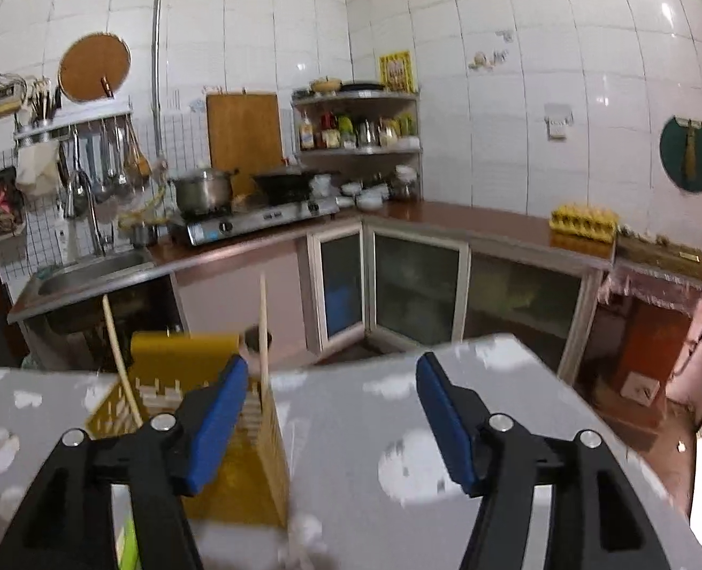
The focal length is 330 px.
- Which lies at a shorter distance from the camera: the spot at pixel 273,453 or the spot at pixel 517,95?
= spot at pixel 273,453
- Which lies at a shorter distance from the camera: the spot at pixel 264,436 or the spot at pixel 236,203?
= spot at pixel 264,436
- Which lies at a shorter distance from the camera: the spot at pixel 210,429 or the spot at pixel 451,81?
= spot at pixel 210,429
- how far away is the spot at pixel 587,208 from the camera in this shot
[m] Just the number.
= 1.120
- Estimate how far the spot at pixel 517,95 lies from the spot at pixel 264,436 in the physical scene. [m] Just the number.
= 1.746
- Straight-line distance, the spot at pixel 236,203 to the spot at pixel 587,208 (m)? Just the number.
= 1.600
